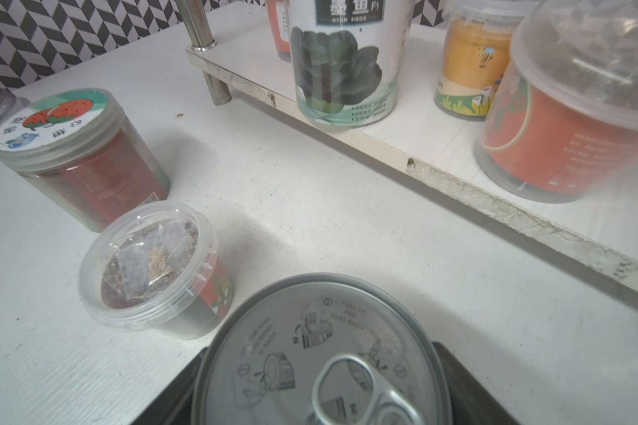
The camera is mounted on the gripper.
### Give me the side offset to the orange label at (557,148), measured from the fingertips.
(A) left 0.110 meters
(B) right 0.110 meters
(B) right 0.110 meters

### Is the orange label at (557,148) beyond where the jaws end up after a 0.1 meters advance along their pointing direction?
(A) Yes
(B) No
(B) No

